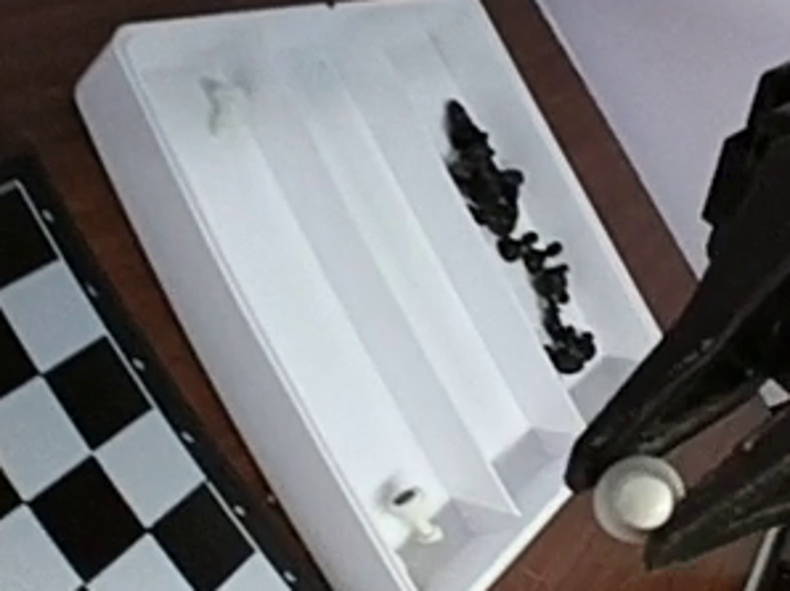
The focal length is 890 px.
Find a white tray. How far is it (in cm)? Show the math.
Pixel: (364, 329)
Edges: (250, 14), (532, 533)
Apparent size = √((532 − 250)² + (533 − 14)²) = 591 px
Real size ≈ 26.7 cm
Depth = focal length × real size ÷ apparent size = 890 × 26.7 ÷ 591 = 40.2 cm
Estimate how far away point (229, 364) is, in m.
0.328
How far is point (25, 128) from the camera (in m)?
0.316
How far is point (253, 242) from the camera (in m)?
0.381
